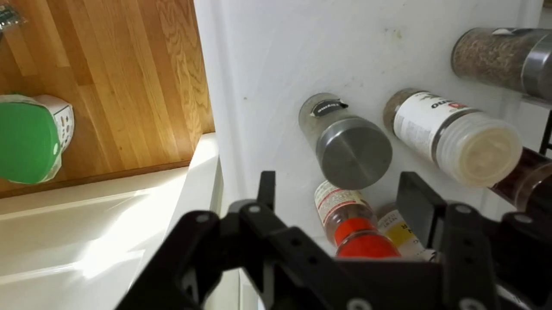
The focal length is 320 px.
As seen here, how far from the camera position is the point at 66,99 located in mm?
1166

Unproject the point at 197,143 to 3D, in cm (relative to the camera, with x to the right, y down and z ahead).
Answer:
(-32.6, -5.3, 128.0)

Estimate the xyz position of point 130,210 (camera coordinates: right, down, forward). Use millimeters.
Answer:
(-493, 183, 1059)

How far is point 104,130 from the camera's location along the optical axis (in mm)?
1226

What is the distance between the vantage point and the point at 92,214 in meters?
1.078

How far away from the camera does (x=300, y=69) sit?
0.854ft

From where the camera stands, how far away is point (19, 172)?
1031 millimetres

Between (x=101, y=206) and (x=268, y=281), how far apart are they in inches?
47.08

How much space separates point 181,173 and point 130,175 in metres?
0.233

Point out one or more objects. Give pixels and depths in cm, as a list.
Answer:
- grey-lidded spice bottle [343,140]: 19.1 cm
- white-capped bottle [452,133]: 19.6 cm
- white stove cover [259,129]: 27.7 cm
- red-capped bottle [367,237]: 22.5 cm

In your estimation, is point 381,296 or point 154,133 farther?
point 154,133

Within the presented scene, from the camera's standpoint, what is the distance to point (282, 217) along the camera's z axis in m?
0.316

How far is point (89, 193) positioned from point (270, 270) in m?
1.330

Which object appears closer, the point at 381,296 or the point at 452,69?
the point at 381,296

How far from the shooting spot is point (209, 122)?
1.248 m

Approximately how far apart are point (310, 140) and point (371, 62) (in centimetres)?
9.5

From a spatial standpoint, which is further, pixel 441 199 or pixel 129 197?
pixel 129 197

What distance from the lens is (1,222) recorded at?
3.702ft
